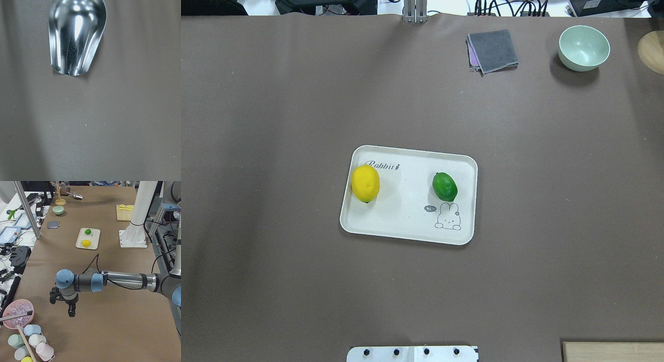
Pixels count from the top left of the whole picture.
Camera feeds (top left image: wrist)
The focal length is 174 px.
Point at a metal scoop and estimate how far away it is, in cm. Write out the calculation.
Location: (76, 37)
Edge pixels: (49, 38), (101, 38)
Size in pixels = 101 - 49 = 52 px
True size ≈ 9.1 cm
Depth = focal length * true size / size in pixels = 174 * 9.1 / 52 = 30.4 cm
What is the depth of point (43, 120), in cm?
33.4
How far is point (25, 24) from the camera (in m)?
0.323
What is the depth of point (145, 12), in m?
0.331
